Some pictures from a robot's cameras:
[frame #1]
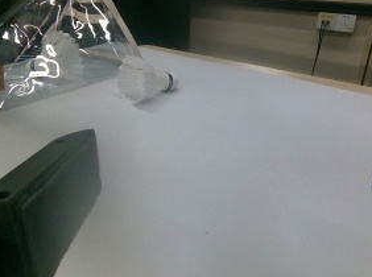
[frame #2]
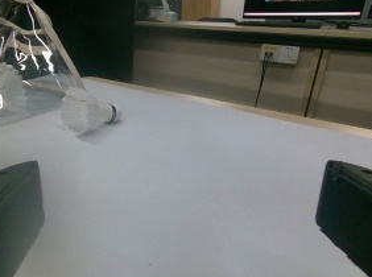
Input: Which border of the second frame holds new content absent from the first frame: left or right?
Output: Right.
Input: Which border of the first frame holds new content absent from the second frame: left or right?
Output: Left.
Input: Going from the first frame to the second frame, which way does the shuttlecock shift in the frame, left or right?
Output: Left.
